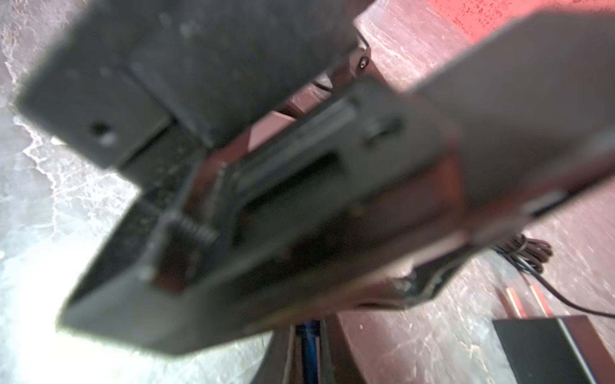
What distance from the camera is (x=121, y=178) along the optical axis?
10.5 centimetres

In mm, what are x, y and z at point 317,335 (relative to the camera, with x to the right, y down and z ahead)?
(6, 58, 89)

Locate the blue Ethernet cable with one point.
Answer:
(307, 346)

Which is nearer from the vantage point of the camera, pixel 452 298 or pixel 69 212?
pixel 69 212

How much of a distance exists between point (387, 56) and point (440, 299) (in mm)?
261

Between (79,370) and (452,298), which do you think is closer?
(79,370)

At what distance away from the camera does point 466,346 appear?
0.121m

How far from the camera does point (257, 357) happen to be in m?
0.089

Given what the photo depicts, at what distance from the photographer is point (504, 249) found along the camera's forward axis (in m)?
0.161

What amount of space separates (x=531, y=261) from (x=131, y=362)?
0.250 meters

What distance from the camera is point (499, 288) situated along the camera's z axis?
14.9 cm

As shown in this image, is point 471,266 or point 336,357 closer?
point 336,357

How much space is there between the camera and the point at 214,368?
0.083 m

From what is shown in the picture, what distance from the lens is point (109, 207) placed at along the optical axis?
9.8cm

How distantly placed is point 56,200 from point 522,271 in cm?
28.6

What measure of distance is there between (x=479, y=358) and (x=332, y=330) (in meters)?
0.109

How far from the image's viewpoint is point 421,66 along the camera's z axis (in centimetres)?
29.2

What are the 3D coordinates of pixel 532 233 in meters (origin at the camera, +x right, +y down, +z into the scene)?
(0.203, 0.039, 0.191)
